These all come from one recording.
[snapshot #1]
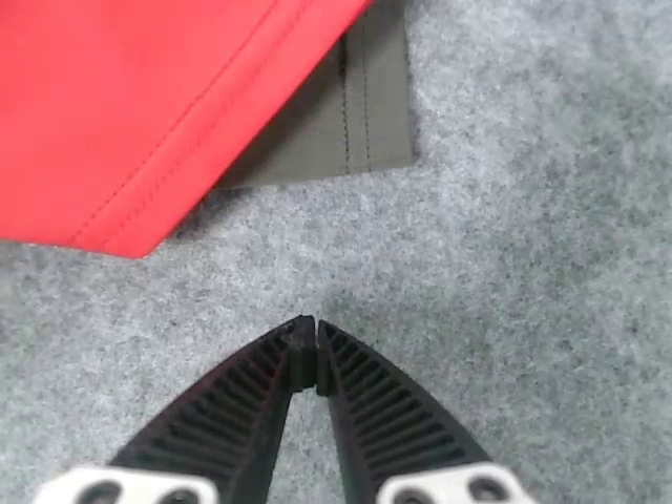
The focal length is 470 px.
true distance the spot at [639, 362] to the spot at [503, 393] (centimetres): 4.0
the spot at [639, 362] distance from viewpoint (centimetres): 13.5
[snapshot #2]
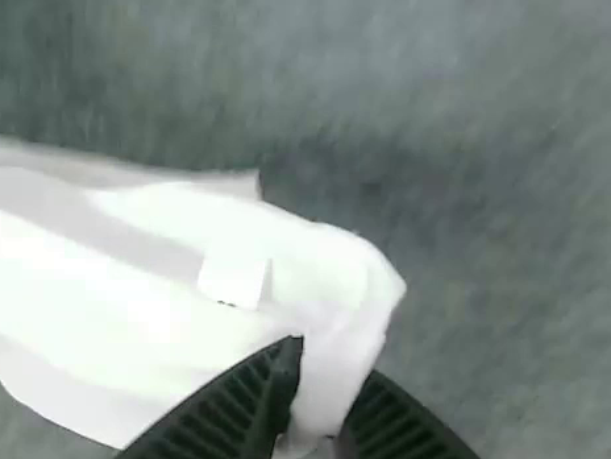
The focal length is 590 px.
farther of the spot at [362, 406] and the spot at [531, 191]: spot at [531, 191]
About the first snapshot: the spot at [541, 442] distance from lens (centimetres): 13.2
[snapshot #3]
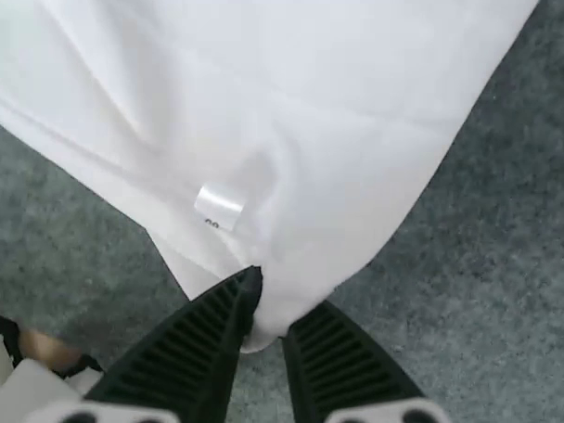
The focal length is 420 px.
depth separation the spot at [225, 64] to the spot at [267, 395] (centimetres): 7.9
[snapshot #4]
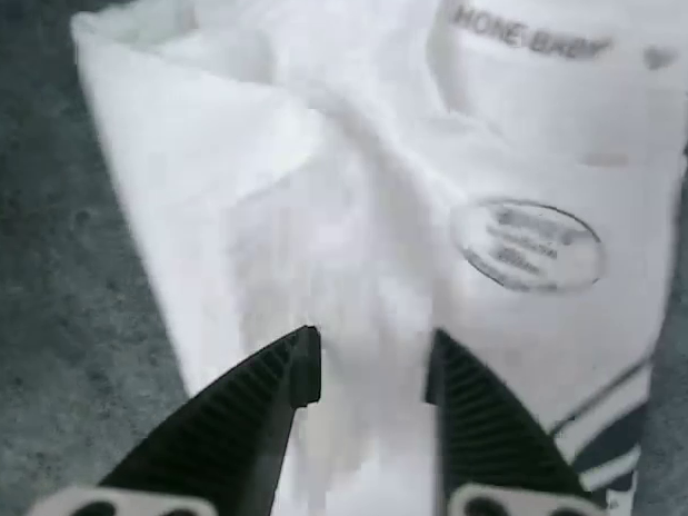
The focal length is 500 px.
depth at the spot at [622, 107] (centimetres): 12.1
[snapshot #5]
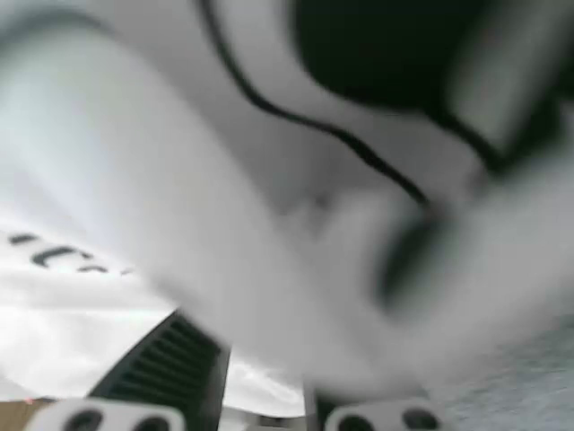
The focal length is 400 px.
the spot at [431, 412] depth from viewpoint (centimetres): 7.6
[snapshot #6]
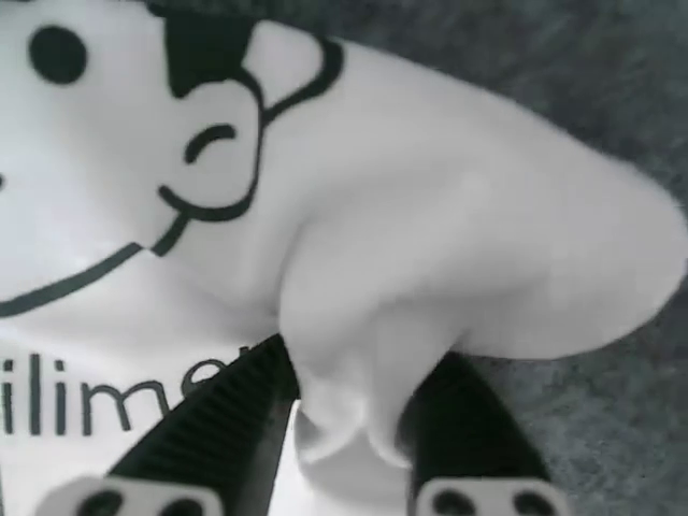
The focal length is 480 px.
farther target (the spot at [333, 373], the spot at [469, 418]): spot at [333, 373]
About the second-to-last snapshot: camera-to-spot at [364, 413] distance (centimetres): 7.6
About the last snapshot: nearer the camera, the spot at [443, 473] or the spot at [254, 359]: spot at [443, 473]
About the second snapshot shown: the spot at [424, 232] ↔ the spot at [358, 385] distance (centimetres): 20.6
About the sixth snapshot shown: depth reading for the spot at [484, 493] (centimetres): 7.5
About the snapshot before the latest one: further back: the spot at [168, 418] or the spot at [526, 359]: spot at [526, 359]
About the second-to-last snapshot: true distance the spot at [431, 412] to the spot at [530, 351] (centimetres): 12.0
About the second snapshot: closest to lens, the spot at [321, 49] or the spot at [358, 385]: spot at [358, 385]
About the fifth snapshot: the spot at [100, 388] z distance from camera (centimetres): 7.9
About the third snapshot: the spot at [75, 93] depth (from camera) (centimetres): 16.6
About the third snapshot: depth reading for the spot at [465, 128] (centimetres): 17.9
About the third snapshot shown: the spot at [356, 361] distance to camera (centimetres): 9.3
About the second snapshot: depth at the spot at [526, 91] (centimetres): 32.1
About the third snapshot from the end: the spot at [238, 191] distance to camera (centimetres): 12.7
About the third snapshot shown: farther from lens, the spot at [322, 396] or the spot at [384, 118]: spot at [384, 118]
